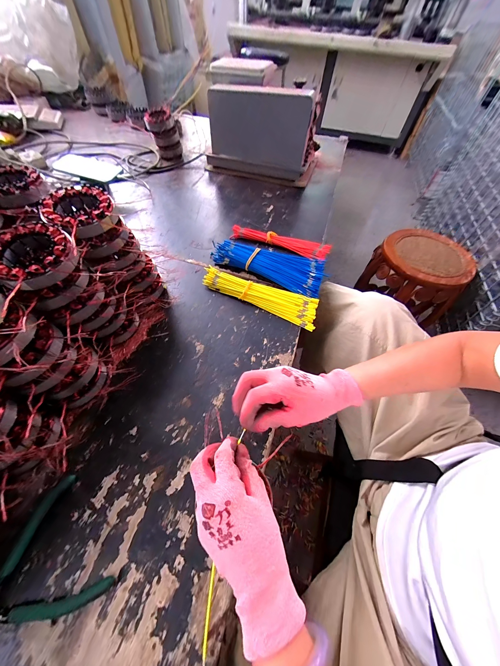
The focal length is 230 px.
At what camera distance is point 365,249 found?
1444 mm

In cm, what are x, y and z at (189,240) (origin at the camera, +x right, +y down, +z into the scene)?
(-15.3, -23.3, 57.8)

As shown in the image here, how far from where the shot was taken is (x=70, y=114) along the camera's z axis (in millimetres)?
1002

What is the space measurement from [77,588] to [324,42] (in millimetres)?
2911

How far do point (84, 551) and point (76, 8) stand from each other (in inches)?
83.27

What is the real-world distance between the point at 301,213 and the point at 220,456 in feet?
2.17

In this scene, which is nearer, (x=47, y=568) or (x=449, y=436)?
(x=47, y=568)

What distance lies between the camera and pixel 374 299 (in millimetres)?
452

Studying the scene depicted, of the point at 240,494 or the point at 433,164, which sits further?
the point at 433,164

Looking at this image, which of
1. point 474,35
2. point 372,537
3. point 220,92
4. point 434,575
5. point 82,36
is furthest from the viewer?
point 474,35

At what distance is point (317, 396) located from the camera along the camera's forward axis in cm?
27.1

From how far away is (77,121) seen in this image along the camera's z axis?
975 mm

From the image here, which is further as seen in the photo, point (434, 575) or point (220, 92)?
point (220, 92)

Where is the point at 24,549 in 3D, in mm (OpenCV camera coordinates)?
(-260, 250, 266)

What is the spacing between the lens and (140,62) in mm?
1545

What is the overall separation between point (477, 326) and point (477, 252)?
0.30 metres

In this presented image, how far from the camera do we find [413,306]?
104.4 centimetres

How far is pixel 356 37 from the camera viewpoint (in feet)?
5.16

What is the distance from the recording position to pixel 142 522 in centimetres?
28.1

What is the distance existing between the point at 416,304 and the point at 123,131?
1.39 metres

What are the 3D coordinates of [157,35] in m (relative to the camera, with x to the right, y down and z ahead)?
(-0.650, -2.089, 1.618)

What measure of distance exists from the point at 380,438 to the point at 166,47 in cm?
277.1

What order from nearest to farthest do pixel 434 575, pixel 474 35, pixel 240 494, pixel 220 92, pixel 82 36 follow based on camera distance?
1. pixel 240 494
2. pixel 434 575
3. pixel 220 92
4. pixel 82 36
5. pixel 474 35
